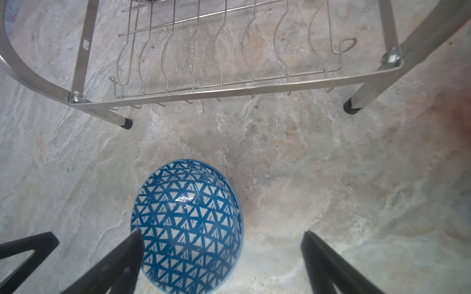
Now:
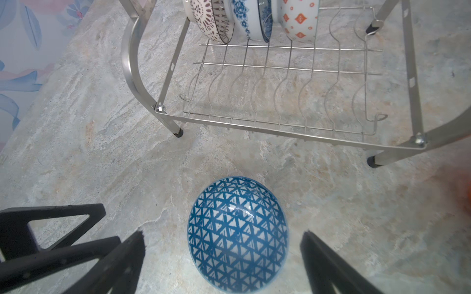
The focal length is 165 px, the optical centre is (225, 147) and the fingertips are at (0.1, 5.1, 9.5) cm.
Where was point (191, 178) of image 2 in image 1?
[147, 172]
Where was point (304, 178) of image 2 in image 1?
[270, 145]
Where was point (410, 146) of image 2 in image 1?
[383, 69]
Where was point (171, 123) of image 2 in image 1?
[111, 114]
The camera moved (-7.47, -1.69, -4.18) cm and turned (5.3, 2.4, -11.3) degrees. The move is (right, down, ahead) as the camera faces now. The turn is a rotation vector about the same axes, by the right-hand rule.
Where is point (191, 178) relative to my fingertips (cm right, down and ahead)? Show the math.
Match in image 1: (147, 172)
Lens distortion: small
With the camera's turn undone = (147, 172) rotated by (-5.3, -2.4, 11.3) degrees = (132, 171)
Shift in x = 132 - 191 = -59 px
Pixels from centre = 132 - 225 = -93 px
Depth = (focal length * move right - pixels from centre * move ahead) / shift = (165 * (-7.47) - (-93) * (-4.18)) / (-59) = (-1232.55 - 388.74) / (-59) = -1621.29 / (-59) = 27.5 cm
Right of the camera ≈ -5.6 cm
Down from the camera ≈ 4.9 cm
Offset = (right, down, depth) - fingertips = (-5.6, 4.9, 27.5) - (0.1, 5.1, 9.5) = (-5.7, -0.2, 18.0) cm
Would the fingertips close on that exact spot? no
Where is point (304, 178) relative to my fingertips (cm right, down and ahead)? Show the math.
Match in image 1: (270, 145)
Lens distortion: small
With the camera's turn undone = (270, 145) rotated by (-5.3, -2.4, 11.3) degrees = (261, 168)
Shift in x = 261 - 304 = -43 px
Pixels from centre = 261 - 225 = 36 px
Depth = (focal length * move right - pixels from centre * move ahead) / shift = (165 * (-7.47) - 36 * (-4.18)) / (-43) = (-1232.55 - (-150.48)) / (-43) = -1082.07 / (-43) = 25.2 cm
Right of the camera ≈ 12.1 cm
Down from the camera ≈ 4.5 cm
Offset = (right, down, depth) - fingertips = (12.1, 4.5, 25.2) - (0.1, 5.1, 9.5) = (12.0, -0.6, 15.7) cm
Would the fingertips close on that exact spot? no
